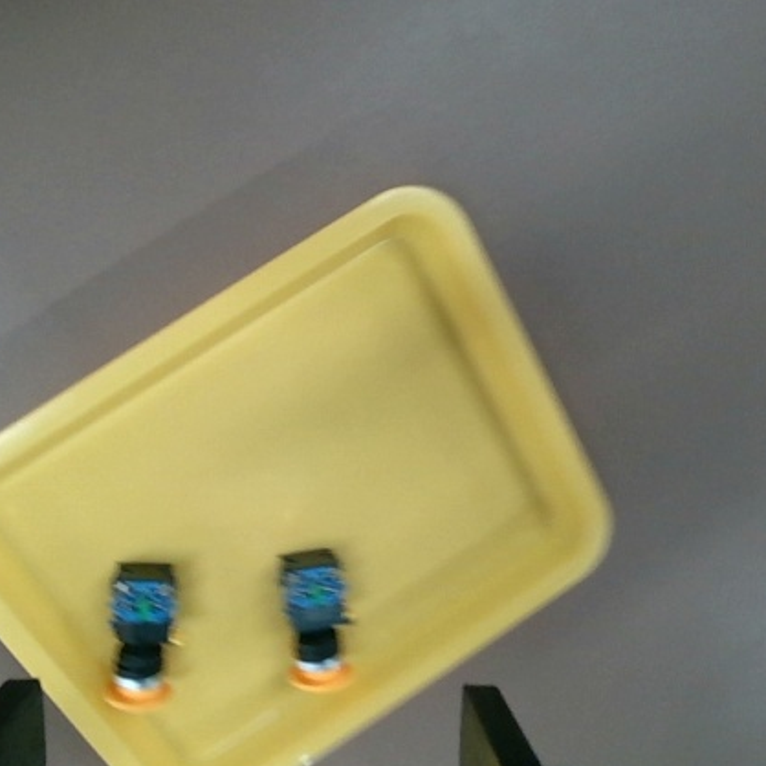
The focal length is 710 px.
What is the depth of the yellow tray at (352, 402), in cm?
42.4
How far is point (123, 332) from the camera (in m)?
0.388
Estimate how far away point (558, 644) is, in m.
0.481
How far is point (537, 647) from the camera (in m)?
0.478
